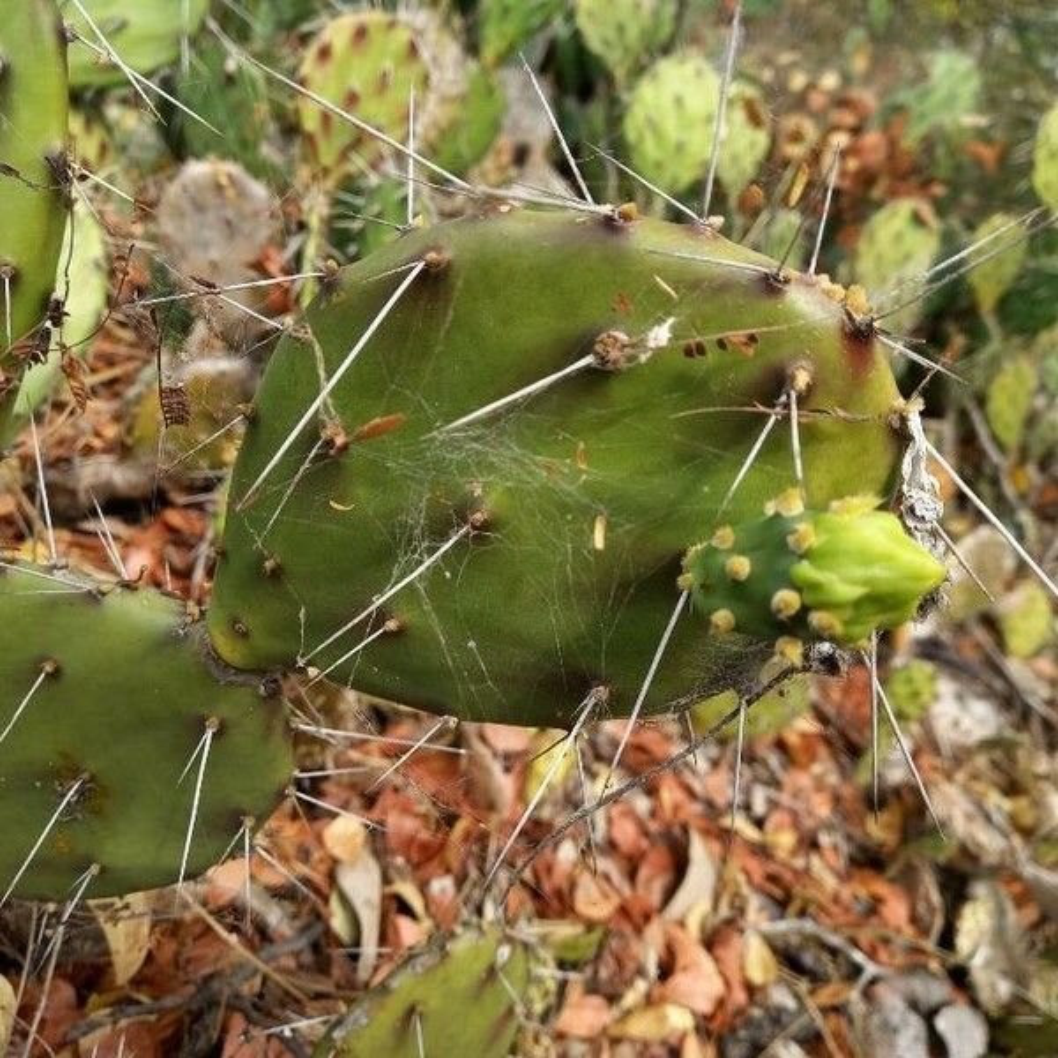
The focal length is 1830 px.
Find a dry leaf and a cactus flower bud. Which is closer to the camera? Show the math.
Dry leaf: at (364, 907), depth ≈ 60.7 cm
Cactus flower bud: at (812, 573), depth ≈ 37.5 cm
Comparison: 37.5 < 60.7
Answer: cactus flower bud
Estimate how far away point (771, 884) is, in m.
0.730
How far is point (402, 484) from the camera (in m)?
0.436
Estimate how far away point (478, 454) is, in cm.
42.9
